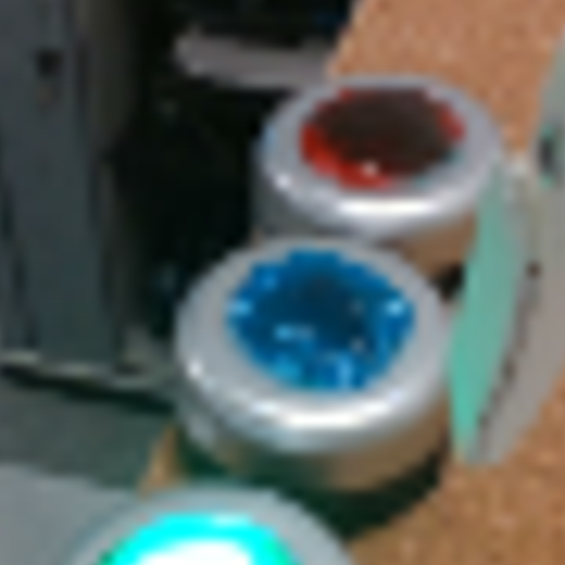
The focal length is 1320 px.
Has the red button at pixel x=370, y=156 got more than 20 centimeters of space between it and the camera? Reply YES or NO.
YES
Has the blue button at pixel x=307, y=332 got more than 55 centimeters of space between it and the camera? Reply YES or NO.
NO
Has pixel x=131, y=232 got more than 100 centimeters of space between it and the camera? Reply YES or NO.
YES
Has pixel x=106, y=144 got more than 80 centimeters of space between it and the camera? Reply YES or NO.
YES
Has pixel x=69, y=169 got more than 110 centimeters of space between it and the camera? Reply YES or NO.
YES
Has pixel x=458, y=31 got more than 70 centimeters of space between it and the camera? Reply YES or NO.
NO
